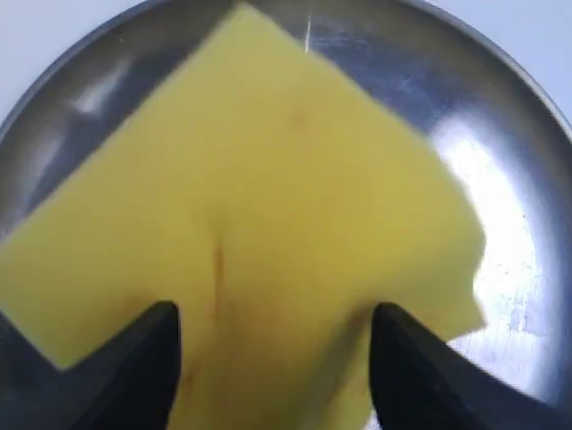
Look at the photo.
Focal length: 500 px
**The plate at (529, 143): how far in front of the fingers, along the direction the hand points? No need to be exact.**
Approx. 9cm.

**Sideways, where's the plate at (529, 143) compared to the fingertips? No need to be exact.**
From here, 10cm right.

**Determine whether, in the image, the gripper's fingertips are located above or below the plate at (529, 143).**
In the image, the gripper's fingertips are below the plate at (529, 143).

